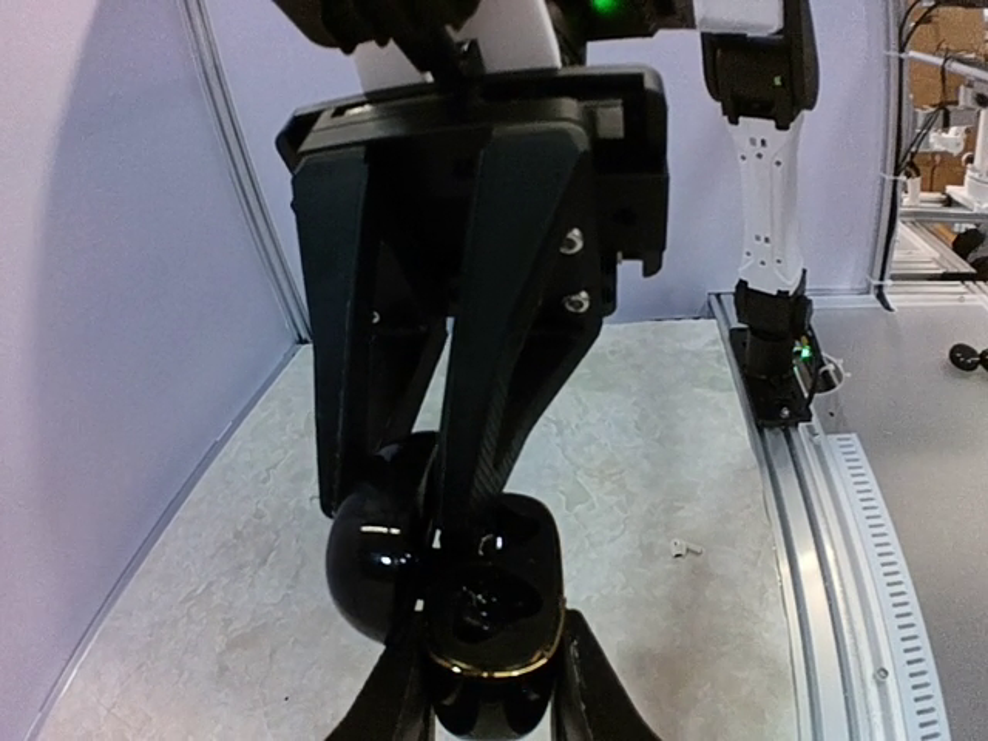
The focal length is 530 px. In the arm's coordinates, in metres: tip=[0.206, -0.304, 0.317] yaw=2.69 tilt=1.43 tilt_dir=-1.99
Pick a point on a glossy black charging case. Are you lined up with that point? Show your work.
Glossy black charging case: at (508, 622)
Spot straight below the gripper: (491, 635)
Error right in the image ~ 0.006 m
Error up in the image ~ -0.008 m (measured parallel to the ground, though from here the point appears above the landing spot)
Image right, in the arm's axes = (cos(yaw), sin(yaw)) = (cos(2.69), sin(2.69)) = (-0.900, 0.436)
Image up, in the arm's axes = (-sin(yaw), cos(yaw)) = (-0.436, -0.900)
Move = error right * image right + error up * image up = 0.006 * (-0.900, 0.436) + (-0.008) * (-0.436, -0.900) = (-0.002, 0.010) m
Target = tip + move = (0.206, -0.304) + (-0.002, 0.010) = (0.204, -0.294) m
Distance to move = sqrt((-0.002)**2 + 0.010**2) = 0.010 m
Lined up (within 0.02 m)? 0.010 < 0.02, so yes
